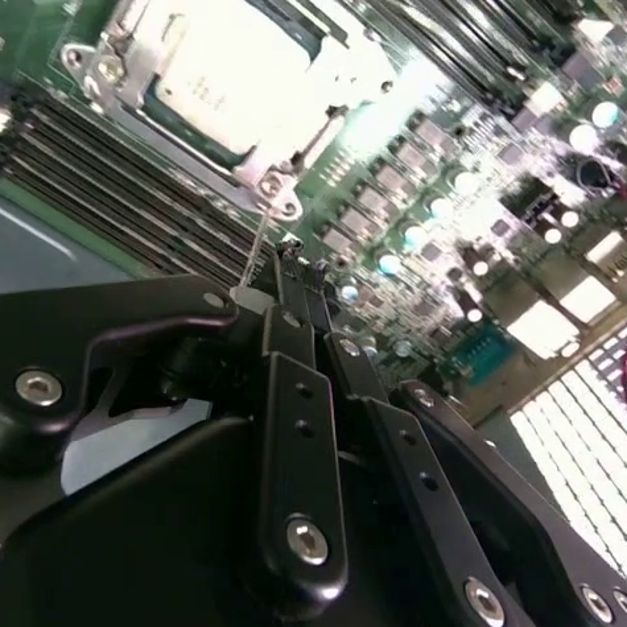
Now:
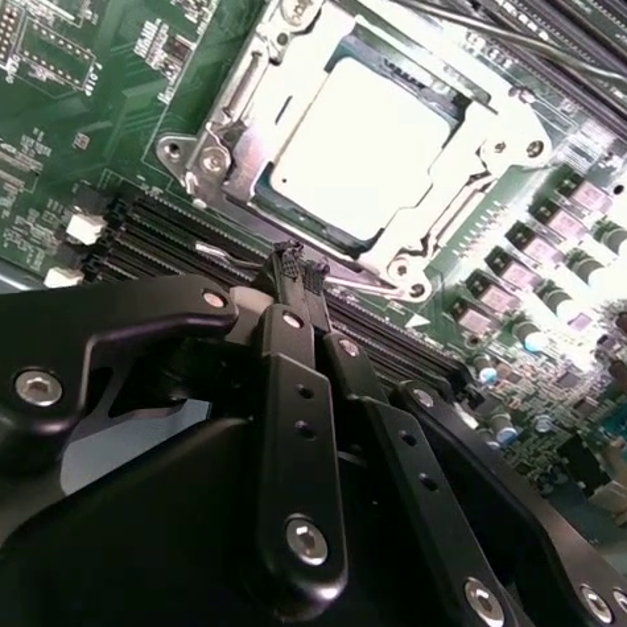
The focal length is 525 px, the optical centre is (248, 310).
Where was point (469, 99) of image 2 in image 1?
[325, 33]
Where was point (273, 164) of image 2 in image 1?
[160, 76]
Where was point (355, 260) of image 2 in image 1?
[232, 174]
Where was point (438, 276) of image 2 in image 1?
[308, 198]
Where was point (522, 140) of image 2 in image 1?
[373, 77]
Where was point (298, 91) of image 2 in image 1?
[181, 11]
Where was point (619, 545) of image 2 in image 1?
hidden
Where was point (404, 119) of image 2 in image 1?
[270, 45]
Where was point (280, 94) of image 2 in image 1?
[165, 12]
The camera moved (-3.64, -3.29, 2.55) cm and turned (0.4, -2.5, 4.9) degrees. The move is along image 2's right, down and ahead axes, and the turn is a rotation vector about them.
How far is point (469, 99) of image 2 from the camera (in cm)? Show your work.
Same point in image 1: (325, 33)
Lens distortion: small
Corrected for the turn = (325, 33) rotated by (-0.4, 2.5, -4.9) degrees = (324, 29)
Parallax in x = 324 − 469 = -145 px
Pixels from centre = 324 − 248 = 76 px
Depth = (focal length × move right − pixels from centre × move ahead) ÷ parallax = (525 × (-3.64) − 76 × 2.55) ÷ (-145) = (-1911 − 193.8) ÷ (-145) = -2104.8 ÷ (-145) = 14.5 cm
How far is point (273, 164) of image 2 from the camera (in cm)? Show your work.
Same point in image 1: (160, 76)
Lens distortion: small
Corrected for the turn = (160, 76) rotated by (-0.4, 2.5, -4.9) degrees = (164, 89)
Parallax in x = 164 − 273 = -109 px
Pixels from centre = 164 − 248 = -84 px
Depth = (focal length × move right − pixels from centre × move ahead) ÷ parallax = (525 × (-3.64) − (-84) × 2.55) ÷ (-109) = (-1911 − (-214.2)) ÷ (-109) = -1696.8 ÷ (-109) = 15.6 cm
